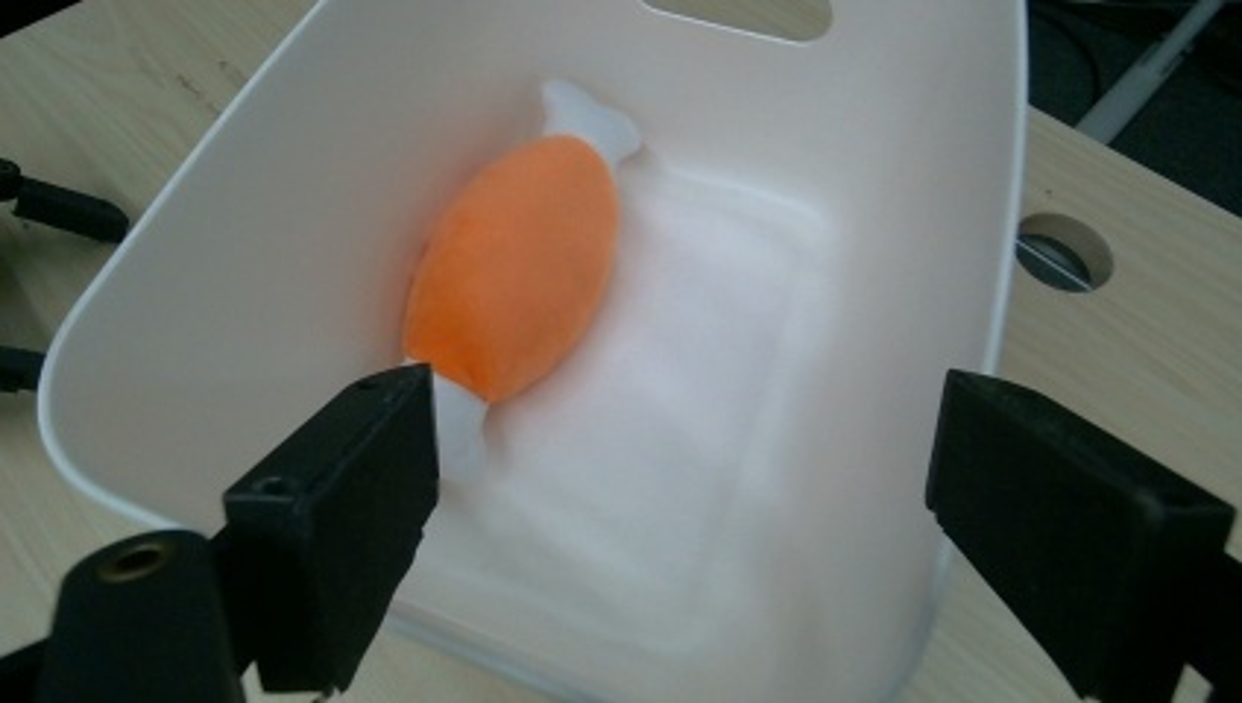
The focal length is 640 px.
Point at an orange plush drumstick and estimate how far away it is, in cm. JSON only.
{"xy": [511, 279], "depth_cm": 25.2}
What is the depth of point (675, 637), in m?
0.238
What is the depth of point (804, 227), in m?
0.318
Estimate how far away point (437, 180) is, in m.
0.258
